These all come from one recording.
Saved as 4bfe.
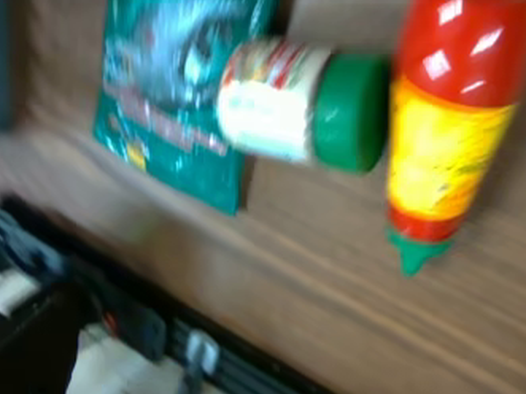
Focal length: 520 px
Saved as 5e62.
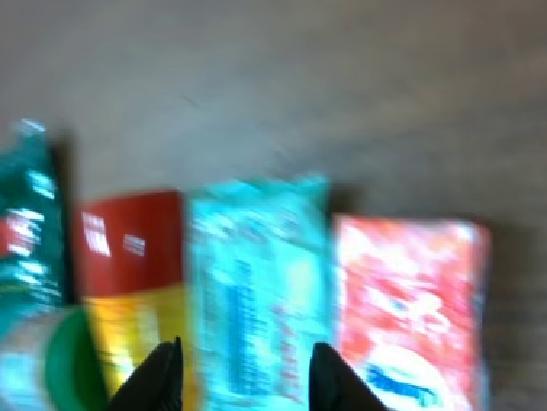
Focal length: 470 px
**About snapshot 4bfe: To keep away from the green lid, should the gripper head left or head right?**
left

